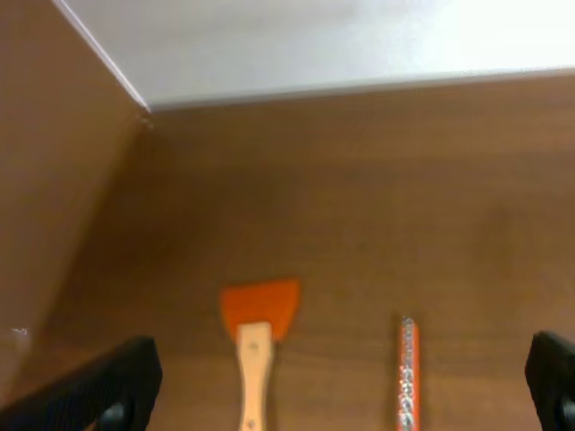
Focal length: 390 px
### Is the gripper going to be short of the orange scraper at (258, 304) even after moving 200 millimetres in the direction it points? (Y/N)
Y

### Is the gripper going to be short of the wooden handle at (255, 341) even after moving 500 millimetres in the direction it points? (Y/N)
N

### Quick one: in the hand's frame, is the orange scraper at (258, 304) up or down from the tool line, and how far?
down by 223 millimetres

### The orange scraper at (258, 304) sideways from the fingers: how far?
left by 103 millimetres

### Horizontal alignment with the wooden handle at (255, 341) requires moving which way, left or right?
left

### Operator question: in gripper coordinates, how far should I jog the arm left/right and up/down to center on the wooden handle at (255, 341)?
left by 98 millimetres, then down by 237 millimetres

